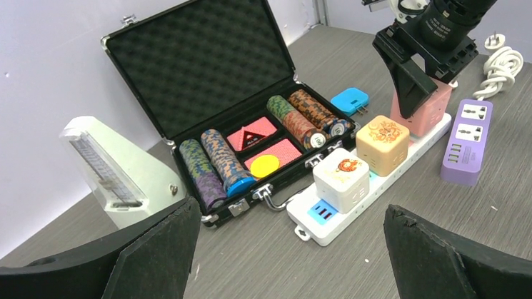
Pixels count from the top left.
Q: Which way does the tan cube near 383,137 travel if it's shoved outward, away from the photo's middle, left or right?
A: right
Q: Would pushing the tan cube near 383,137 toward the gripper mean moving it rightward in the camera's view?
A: no
